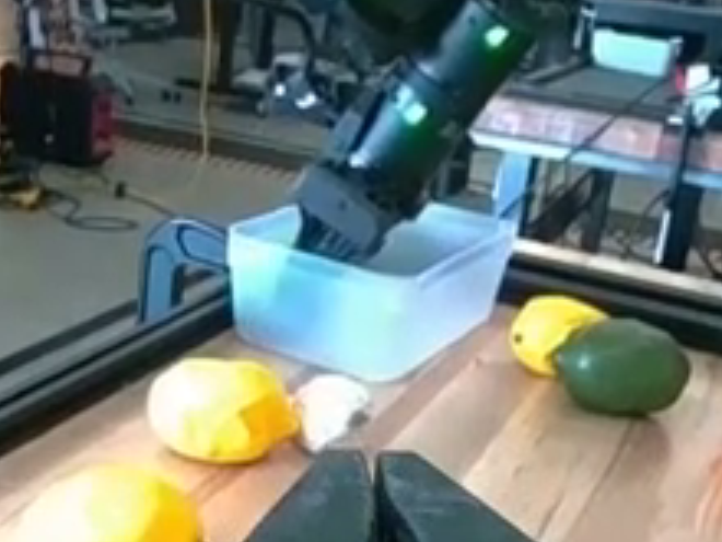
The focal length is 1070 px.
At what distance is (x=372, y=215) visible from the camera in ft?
1.97

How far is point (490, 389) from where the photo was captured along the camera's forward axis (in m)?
0.62

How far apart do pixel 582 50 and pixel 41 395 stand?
2.29 metres

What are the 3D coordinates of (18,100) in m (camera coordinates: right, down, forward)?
(-1.454, -0.720, 4.437)

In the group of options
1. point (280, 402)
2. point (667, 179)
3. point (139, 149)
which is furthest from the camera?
point (139, 149)

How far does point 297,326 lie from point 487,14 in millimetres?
207

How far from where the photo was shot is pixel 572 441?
570mm

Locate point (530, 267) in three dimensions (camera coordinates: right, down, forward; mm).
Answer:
(127, -2, 822)

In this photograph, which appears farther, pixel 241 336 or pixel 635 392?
pixel 241 336

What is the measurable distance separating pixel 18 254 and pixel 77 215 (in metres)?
0.50

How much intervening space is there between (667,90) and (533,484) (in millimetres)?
1567

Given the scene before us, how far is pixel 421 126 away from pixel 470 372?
15.3cm

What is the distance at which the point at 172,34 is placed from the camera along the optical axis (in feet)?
19.29

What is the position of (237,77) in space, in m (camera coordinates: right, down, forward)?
(-0.705, -1.089, 6.037)

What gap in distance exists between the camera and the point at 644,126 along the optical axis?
5.796ft

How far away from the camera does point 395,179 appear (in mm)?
603

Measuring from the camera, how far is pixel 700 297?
2.589 feet

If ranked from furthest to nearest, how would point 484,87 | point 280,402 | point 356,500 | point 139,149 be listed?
1. point 139,149
2. point 484,87
3. point 280,402
4. point 356,500

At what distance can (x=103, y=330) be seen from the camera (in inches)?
113.28

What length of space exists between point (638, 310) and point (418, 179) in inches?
8.94

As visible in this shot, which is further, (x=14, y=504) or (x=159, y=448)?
(x=159, y=448)

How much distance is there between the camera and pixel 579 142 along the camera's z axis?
179.9cm

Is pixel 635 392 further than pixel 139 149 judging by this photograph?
No
